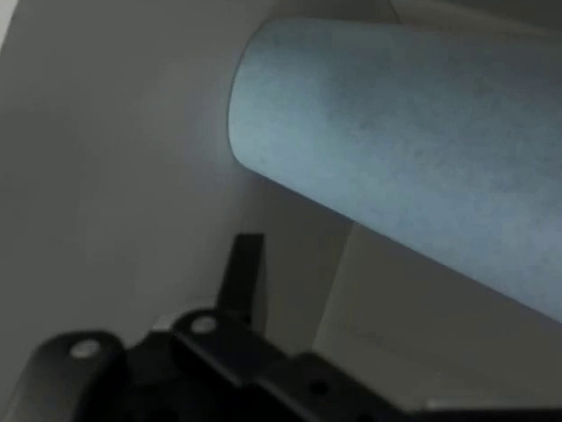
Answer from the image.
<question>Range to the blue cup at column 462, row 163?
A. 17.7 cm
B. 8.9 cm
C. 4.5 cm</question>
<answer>A. 17.7 cm</answer>
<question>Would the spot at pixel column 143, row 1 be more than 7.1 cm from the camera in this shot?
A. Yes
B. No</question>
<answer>A. Yes</answer>
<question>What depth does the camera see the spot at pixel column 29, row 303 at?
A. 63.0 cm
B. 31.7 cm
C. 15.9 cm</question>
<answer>C. 15.9 cm</answer>
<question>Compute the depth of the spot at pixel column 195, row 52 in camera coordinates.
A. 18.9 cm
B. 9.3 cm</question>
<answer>A. 18.9 cm</answer>
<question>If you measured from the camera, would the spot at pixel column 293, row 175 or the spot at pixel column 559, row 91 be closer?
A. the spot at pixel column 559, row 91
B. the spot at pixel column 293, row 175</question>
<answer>A. the spot at pixel column 559, row 91</answer>
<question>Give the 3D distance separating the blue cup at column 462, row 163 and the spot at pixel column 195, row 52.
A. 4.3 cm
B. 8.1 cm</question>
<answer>B. 8.1 cm</answer>
